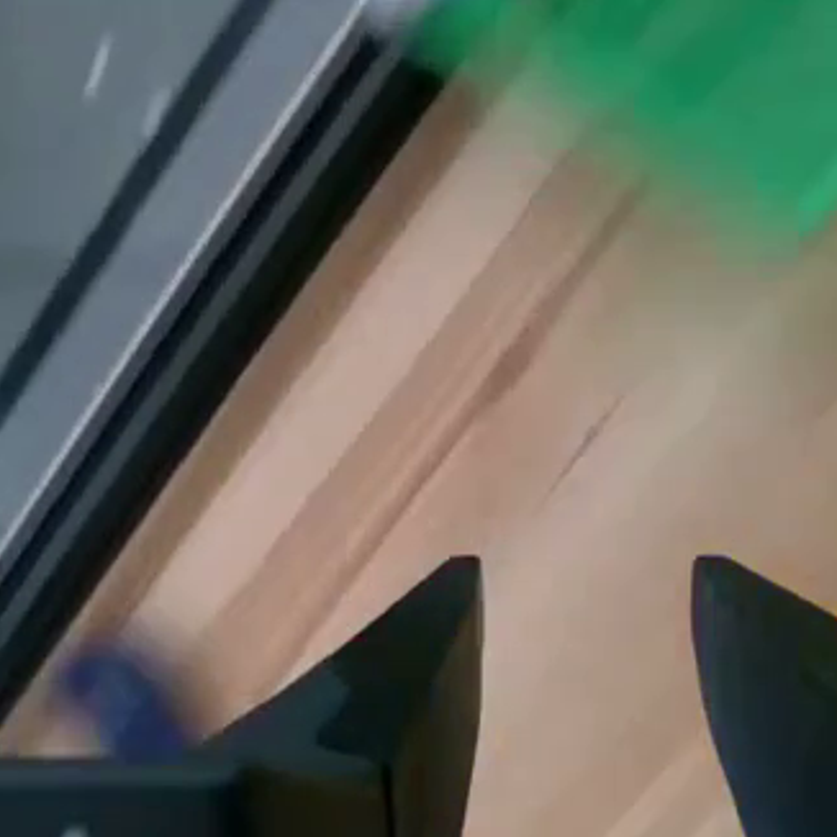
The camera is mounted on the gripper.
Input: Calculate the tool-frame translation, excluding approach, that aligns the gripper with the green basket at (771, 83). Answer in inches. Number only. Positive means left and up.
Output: -1.8, 2.8
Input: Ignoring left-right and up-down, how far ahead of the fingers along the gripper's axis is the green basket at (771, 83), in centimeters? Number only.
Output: 10.8
